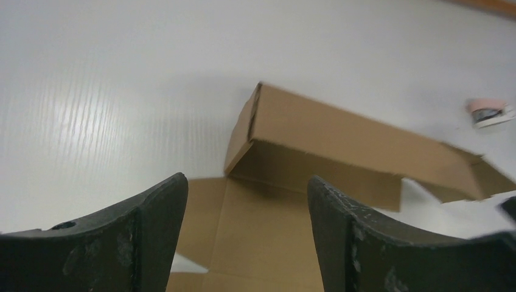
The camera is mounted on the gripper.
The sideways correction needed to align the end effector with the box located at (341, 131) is 0.07m to the right.
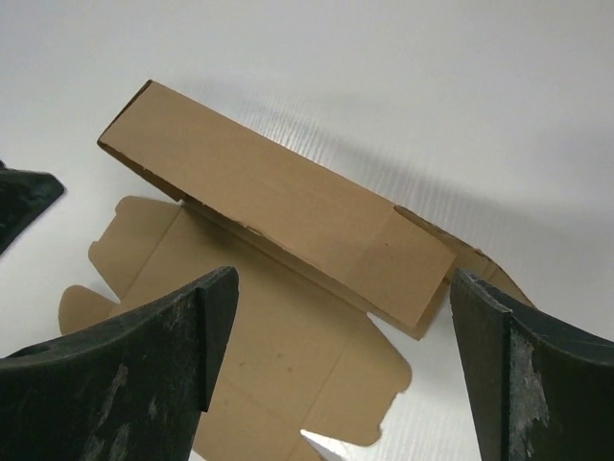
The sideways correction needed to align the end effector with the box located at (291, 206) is 0.03m to the left.
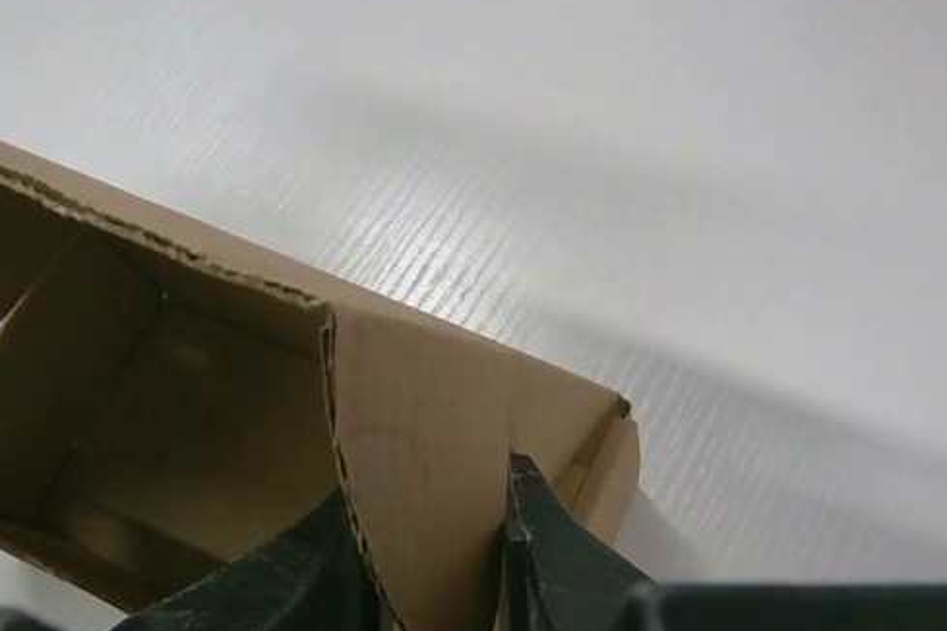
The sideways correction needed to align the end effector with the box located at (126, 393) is 0.11m to the left.
